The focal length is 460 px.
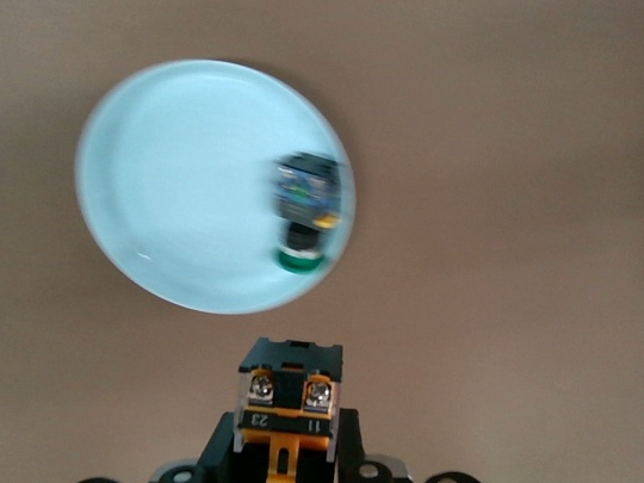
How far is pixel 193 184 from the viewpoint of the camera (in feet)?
1.090

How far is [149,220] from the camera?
342 mm

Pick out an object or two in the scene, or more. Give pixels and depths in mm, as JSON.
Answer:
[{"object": "orange switch", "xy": [288, 415], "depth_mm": 133}]

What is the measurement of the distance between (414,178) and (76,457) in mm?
431

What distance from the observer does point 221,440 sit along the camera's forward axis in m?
0.137

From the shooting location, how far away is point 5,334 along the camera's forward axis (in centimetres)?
38.6

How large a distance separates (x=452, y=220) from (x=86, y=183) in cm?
26.3

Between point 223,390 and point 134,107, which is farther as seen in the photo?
point 223,390

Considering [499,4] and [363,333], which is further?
[363,333]

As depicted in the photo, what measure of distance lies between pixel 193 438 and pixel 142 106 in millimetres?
319

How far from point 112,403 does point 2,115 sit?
265 millimetres

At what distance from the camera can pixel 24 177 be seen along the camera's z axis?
326 millimetres

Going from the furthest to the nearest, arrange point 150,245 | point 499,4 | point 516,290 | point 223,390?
point 223,390
point 516,290
point 150,245
point 499,4

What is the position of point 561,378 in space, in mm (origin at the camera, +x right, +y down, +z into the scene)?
(225, 129, 428)

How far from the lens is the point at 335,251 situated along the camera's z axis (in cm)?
34.0

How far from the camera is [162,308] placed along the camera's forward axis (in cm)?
37.9

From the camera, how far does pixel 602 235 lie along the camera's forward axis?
0.361 m

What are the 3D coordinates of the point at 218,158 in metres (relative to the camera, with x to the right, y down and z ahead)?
(-0.072, -0.058, 0.324)
